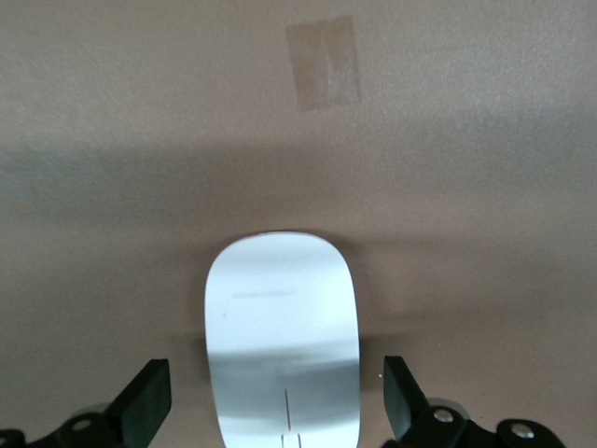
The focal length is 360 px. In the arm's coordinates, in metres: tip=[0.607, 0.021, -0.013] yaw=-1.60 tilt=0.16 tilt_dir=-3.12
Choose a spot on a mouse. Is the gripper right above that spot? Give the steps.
Mouse: at (283, 322)
Spot straight below the gripper: (278, 364)
Offset right in the image ≈ 0.003 m
Offset up in the image ≈ 0.030 m
Image right, in the arm's axes = (cos(yaw), sin(yaw)) = (cos(-1.60), sin(-1.60)) = (-0.029, -1.000)
Image up, in the arm's axes = (-sin(yaw), cos(yaw)) = (1.000, -0.029)
Move = offset right × image right + offset up × image up = 0.003 × (-0.029, -1.000) + 0.030 × (1.000, -0.029) = (0.030, -0.004) m
Goal = tip + move = (0.607, 0.021) + (0.030, -0.004) = (0.637, 0.017) m
Distance to move = √(0.030² + (-0.004)²) = 0.030 m
Lined up (within 0.02 m)? 0.030 ≥ 0.02, so no
